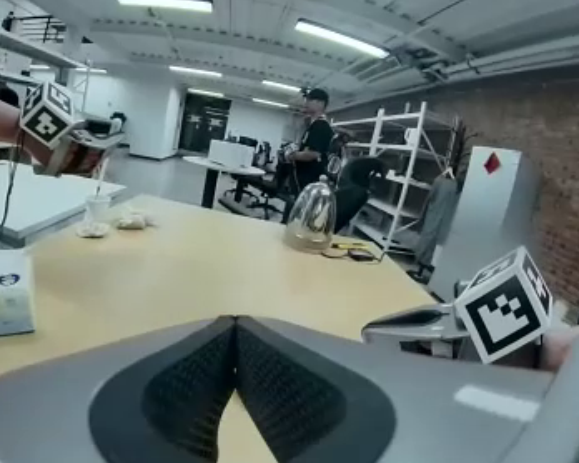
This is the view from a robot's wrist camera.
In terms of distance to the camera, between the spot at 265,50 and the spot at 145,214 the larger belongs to the spot at 265,50.
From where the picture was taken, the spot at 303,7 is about 2.35m away.
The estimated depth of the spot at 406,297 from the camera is 0.67m.
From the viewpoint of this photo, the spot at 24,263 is 0.22m away.
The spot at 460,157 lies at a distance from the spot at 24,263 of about 3.66m.
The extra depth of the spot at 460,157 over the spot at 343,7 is 0.74m.
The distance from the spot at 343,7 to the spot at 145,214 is 2.87m.
